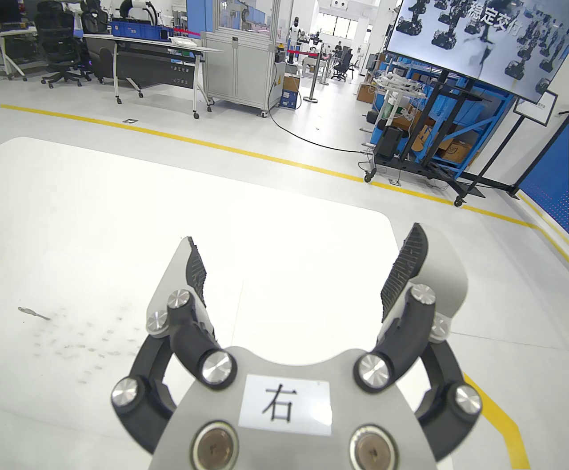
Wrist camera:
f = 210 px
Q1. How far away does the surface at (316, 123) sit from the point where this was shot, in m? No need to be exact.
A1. 3.33 meters

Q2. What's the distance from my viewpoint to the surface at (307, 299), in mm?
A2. 319 millimeters

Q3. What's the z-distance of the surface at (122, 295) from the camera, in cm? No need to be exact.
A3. 27 centimeters

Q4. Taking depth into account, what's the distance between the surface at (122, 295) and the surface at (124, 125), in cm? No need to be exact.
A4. 279 centimeters

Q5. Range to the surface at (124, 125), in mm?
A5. 2233 millimeters

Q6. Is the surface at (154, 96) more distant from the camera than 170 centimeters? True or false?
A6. True

